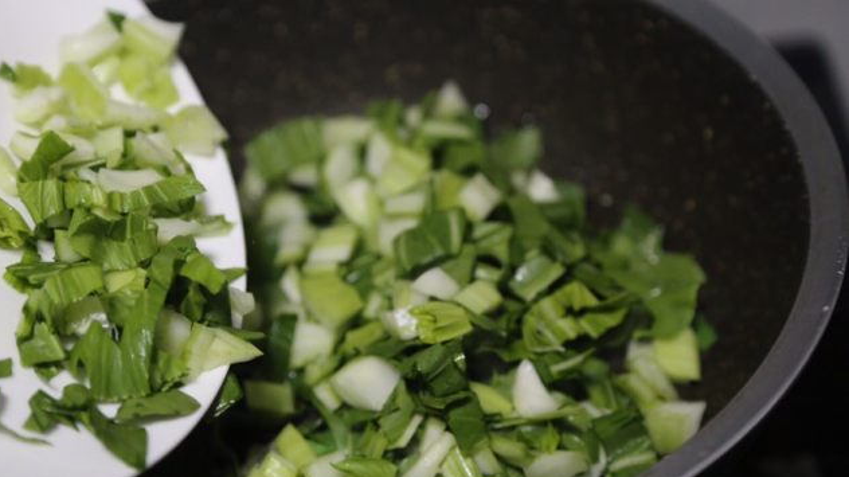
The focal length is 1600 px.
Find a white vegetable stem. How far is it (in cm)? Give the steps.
Pixel: (366, 382)
Opposite edges: (332, 386), (400, 378)
Size in the image = sqrt((400 - 332)^2 + (386 - 378)^2) = 68 px
True size: about 2.1 cm
Distance = focal length * true size / size in the image = 1600 * 2.1 / 68 = 49.4 cm
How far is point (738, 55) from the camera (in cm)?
49.4
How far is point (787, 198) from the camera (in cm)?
47.7
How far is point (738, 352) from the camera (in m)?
0.504
